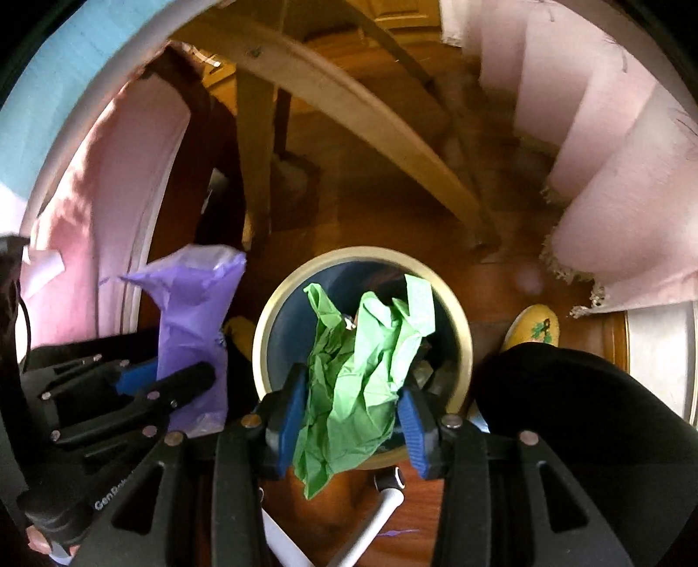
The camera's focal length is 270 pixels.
- How far off is the crumpled green paper near (362, 371) from the bin near (266, 332)?
[A] 49.5 centimeters
[B] 22.9 centimeters
- [B]
- which is nearer, the crumpled green paper near (362, 371) or the bin near (266, 332)
[A] the bin
[B] the crumpled green paper
- [B]
- Where along the depth axis is the spot at (373, 309), counting from the camera?
[A] 9.5 centimeters
[B] 5.0 centimeters
- [A]
